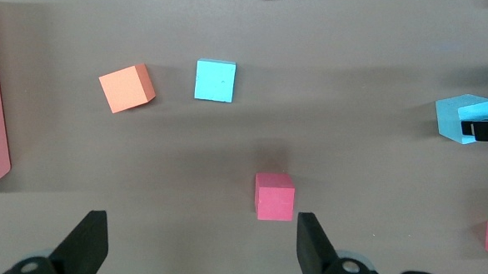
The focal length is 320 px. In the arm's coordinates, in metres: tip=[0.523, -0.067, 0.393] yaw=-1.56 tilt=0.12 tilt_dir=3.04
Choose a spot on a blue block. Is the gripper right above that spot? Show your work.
Blue block: at (215, 75)
Going straight down, the gripper lands at: (220, 93)
Offset right in the image ≈ -0.007 m
Offset up in the image ≈ 0.027 m
Image right, in the arm's axes = (cos(yaw), sin(yaw)) = (cos(-1.56), sin(-1.56)) = (0.011, -1.000)
Image up, in the arm's axes = (-sin(yaw), cos(yaw)) = (1.000, 0.011)
Move = offset right × image right + offset up × image up = -0.007 × (0.011, -1.000) + 0.027 × (1.000, 0.011) = (0.027, 0.007) m
Goal = tip + move = (0.523, -0.067) + (0.027, 0.007) = (0.550, -0.060) m
Distance to move = √(0.027² + 0.007²) = 0.028 m
Lined up (within 0.02 m)? 0.028 ≥ 0.02, so no
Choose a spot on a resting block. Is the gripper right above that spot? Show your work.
Resting block: at (274, 187)
Going straight down, the gripper lands at: (220, 93)
Offset right in the image ≈ 0.086 m
Offset up in the image ≈ -0.159 m
Image right, in the arm's axes = (cos(yaw), sin(yaw)) = (cos(-1.56), sin(-1.56)) = (0.011, -1.000)
Image up, in the arm's axes = (-sin(yaw), cos(yaw)) = (1.000, 0.011)
Move = offset right × image right + offset up × image up = 0.086 × (0.011, -1.000) + (-0.159) × (1.000, 0.011) = (-0.158, -0.088) m
Goal = tip + move = (0.523, -0.067) + (-0.158, -0.088) = (0.365, -0.155) m
Distance to move = √((-0.158)² + (-0.088)²) = 0.181 m
Lined up (within 0.02 m)? 0.181 ≥ 0.02, so no
